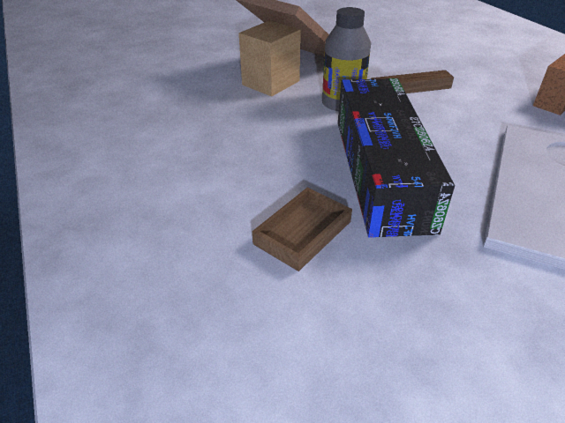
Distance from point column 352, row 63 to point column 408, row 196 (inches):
8.4
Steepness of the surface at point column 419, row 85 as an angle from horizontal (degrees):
89
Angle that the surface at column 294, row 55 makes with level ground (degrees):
90
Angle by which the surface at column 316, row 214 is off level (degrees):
0
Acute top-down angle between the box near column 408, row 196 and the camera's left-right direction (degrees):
87
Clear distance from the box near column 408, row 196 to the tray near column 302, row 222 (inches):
0.4
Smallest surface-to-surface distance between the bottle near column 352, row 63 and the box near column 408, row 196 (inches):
1.1
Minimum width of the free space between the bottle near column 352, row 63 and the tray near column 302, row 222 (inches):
6.7
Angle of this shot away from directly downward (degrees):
49
